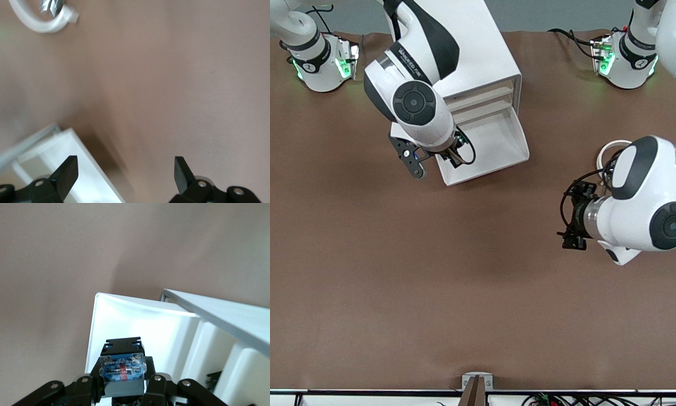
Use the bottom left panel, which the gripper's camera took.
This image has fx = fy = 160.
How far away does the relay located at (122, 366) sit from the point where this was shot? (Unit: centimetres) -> 12.7 centimetres
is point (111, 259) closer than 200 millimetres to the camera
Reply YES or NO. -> NO
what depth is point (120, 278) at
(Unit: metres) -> 0.341 metres
